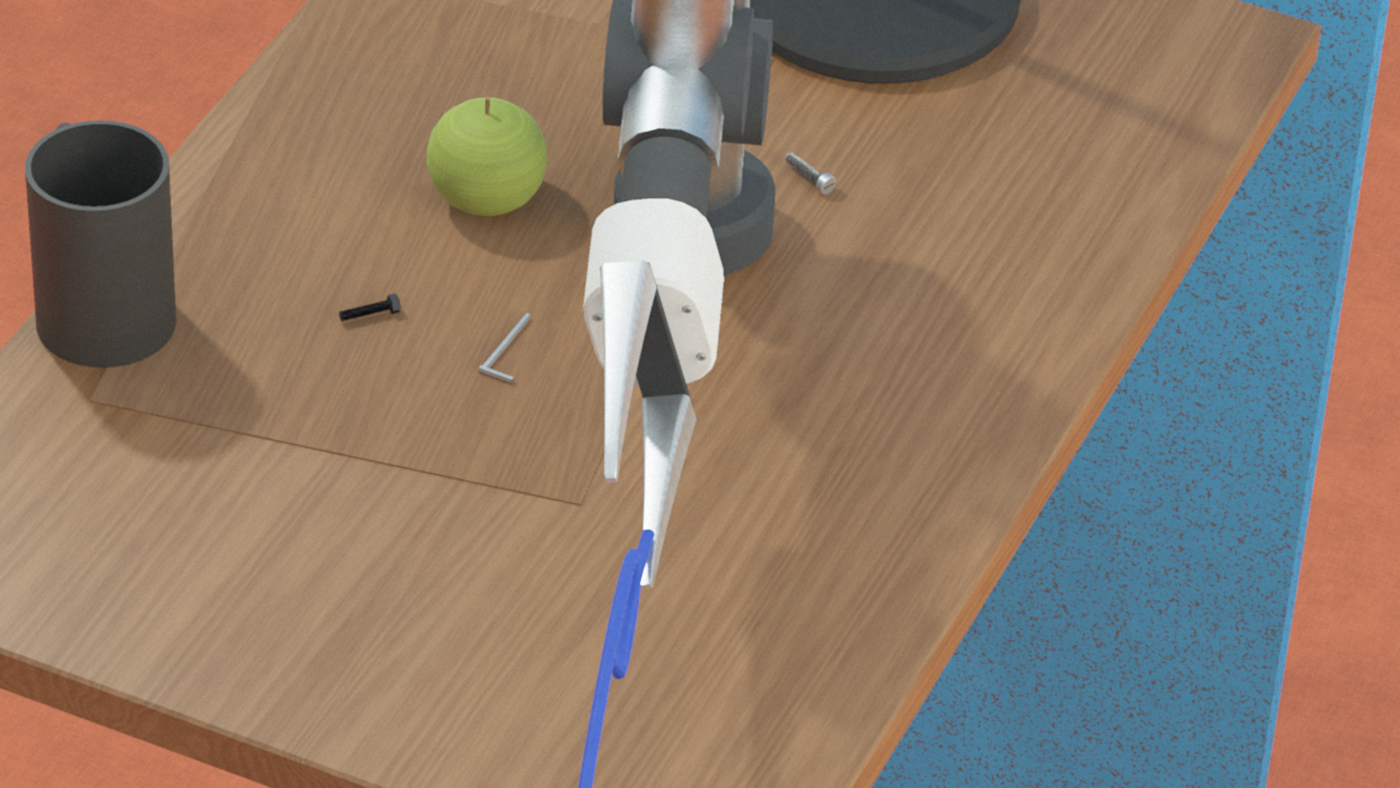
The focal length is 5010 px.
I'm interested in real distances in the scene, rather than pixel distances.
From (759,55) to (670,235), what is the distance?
202mm

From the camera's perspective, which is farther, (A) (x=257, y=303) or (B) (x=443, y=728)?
(A) (x=257, y=303)

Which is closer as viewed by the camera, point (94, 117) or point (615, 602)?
point (615, 602)

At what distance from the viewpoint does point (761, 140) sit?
2.620 m

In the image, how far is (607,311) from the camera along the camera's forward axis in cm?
237.5

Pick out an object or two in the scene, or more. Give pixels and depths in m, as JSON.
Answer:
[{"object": "bolt", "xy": [820, 180], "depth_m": 2.724}]

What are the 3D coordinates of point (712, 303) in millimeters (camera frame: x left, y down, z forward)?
(-6, -44, 2445)

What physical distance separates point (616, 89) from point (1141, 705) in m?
0.992

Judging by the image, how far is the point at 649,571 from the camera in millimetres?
2384

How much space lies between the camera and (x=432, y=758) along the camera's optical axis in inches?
94.52

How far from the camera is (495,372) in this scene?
260.5 centimetres

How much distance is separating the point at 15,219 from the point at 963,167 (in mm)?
1483

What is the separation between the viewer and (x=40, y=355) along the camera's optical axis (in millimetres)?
2609

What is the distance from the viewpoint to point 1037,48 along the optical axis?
283.5 cm

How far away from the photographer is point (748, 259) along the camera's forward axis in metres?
2.672

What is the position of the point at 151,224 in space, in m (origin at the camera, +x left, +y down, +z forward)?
(0.280, -0.087, 2.556)

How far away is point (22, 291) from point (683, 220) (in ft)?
5.392

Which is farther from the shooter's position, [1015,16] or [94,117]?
[94,117]
